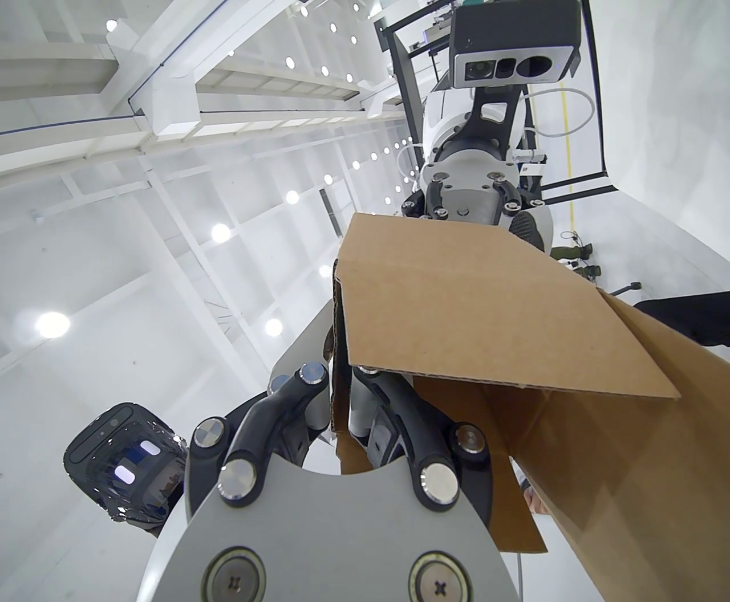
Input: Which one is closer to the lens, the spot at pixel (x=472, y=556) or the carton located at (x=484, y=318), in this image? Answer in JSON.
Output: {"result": "spot at pixel (x=472, y=556)"}
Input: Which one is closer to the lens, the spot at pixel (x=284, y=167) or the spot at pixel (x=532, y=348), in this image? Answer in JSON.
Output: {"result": "spot at pixel (x=532, y=348)"}
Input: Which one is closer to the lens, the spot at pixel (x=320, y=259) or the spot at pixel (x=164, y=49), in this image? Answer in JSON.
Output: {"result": "spot at pixel (x=164, y=49)"}
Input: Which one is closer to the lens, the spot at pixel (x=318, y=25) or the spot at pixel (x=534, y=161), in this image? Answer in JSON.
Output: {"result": "spot at pixel (x=534, y=161)"}
